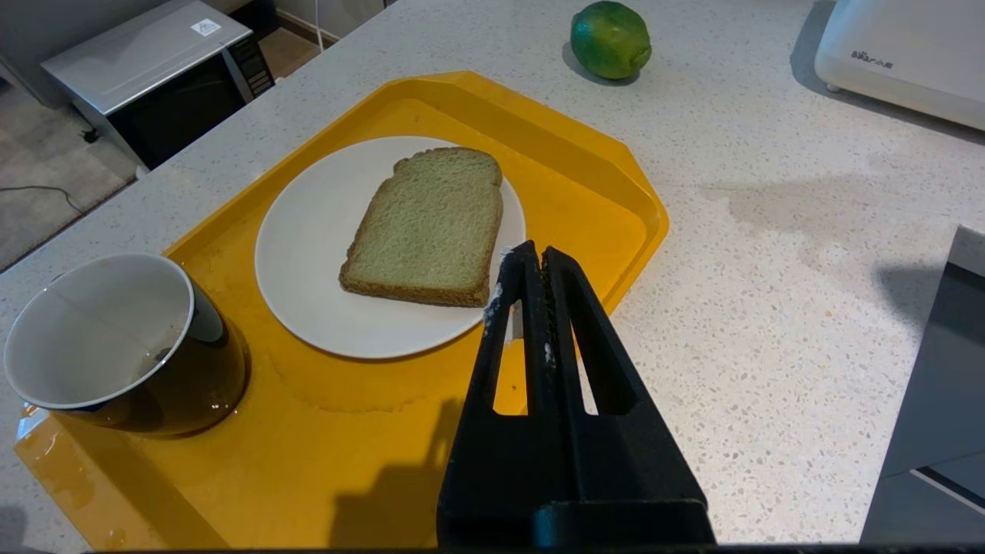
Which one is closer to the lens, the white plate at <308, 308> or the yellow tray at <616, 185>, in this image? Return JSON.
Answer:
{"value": "white plate"}
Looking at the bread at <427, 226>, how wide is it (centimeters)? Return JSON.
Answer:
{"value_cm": 10.0}
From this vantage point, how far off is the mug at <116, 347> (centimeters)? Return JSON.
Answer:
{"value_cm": 29.9}
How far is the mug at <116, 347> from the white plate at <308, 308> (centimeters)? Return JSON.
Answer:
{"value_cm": 11.2}
